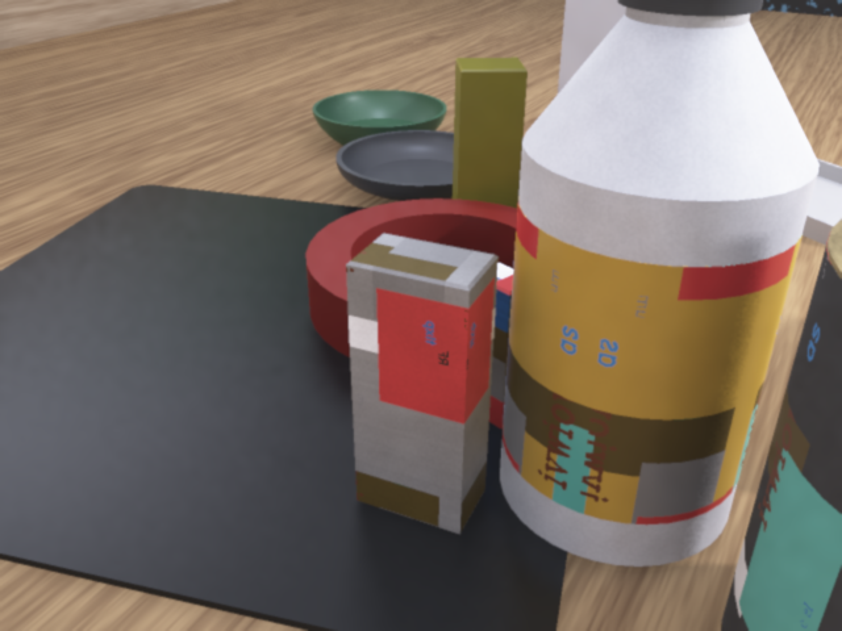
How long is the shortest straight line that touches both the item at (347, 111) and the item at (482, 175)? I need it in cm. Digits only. 11
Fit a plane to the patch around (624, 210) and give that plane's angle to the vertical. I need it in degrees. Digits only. 0
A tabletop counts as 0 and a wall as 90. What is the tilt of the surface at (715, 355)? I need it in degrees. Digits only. 90
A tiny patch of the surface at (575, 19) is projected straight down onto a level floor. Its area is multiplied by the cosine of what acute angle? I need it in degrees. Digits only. 90
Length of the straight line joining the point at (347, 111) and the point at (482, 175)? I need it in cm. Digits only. 21
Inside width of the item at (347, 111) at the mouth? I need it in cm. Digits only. 8
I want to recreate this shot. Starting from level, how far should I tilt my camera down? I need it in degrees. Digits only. 30
